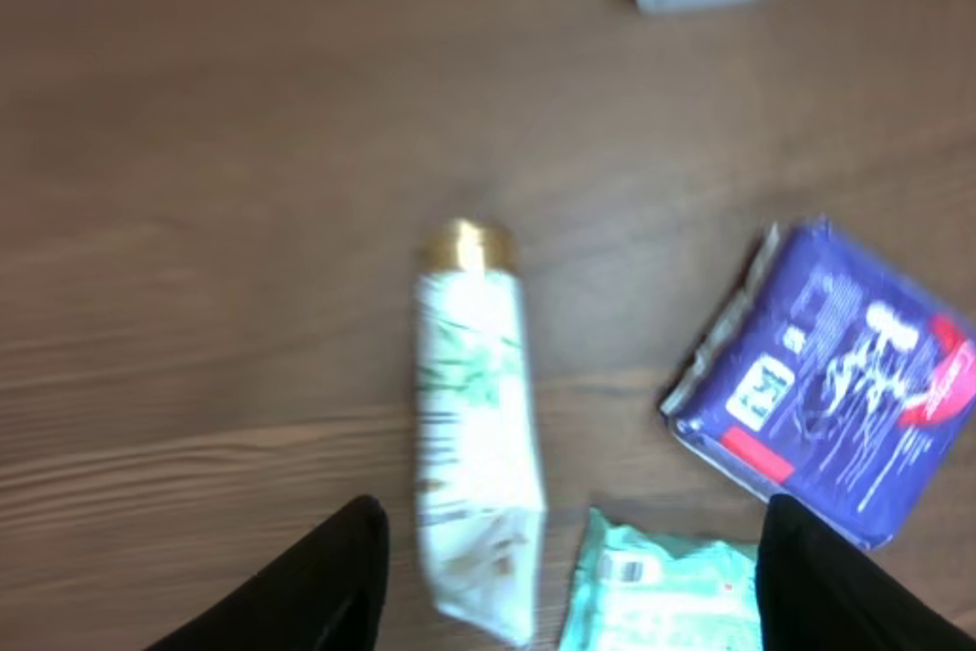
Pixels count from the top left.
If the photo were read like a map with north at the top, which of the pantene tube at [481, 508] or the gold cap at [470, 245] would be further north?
the gold cap
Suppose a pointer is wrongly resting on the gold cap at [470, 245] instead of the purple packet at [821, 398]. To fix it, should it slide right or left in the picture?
right
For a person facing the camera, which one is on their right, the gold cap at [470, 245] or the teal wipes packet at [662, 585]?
the gold cap
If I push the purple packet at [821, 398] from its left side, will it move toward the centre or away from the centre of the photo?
away from the centre
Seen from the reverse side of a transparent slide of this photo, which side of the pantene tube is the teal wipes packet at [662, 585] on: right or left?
left
